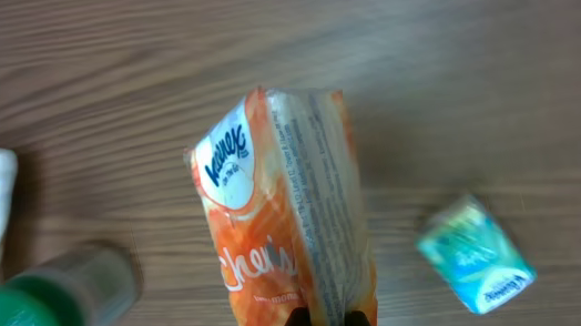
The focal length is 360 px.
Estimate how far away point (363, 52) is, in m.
0.250
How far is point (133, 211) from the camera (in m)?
0.297
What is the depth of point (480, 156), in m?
0.259
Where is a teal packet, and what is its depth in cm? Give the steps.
Pixel: (465, 244)
Opposite edges: (440, 214), (509, 299)
Apparent size = sqrt((509 - 440)**2 + (299 - 214)**2) = 109 px
Real size ~ 7.6 cm
Depth = focal length * real size / apparent size = 360 * 7.6 / 109 = 25.1 cm
